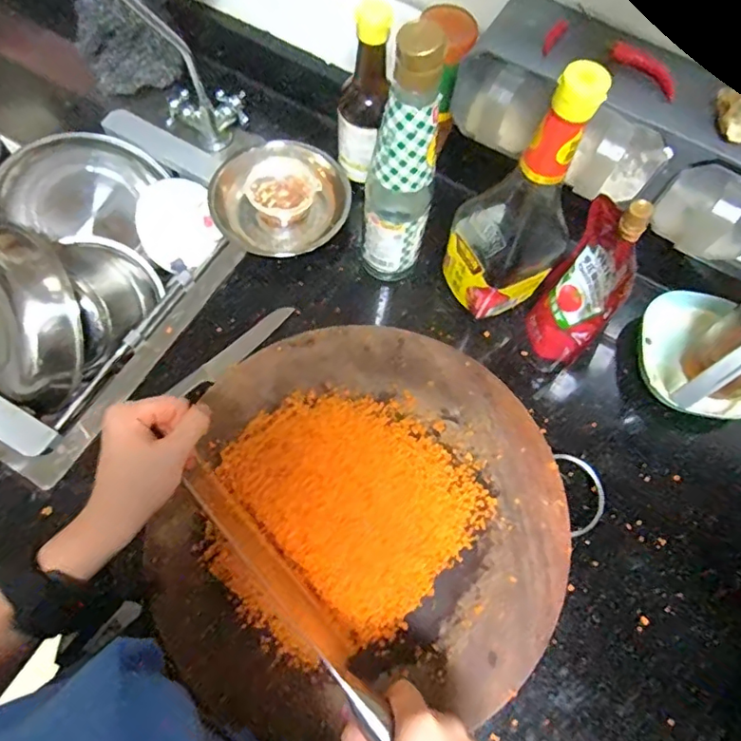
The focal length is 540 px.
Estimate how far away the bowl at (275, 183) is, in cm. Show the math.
Endpoints: (208, 197), (352, 198)
Real size ≈ 15.7 cm
Size in pixels = √((352 − 208)² + (198 − 197)²) = 144 px
Distance from the camera = focal length × real size ÷ size in pixels = 540 × 15.7 ÷ 144 = 58.9 cm
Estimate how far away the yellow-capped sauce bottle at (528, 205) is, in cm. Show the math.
Endpoints: (611, 78), (449, 291)
Real size ≈ 22.1 cm
Size in pixels = √((611 − 449)² + (291 − 78)²) = 268 px
Distance from the camera = focal length × real size ÷ size in pixels = 540 × 22.1 ÷ 268 = 44.5 cm
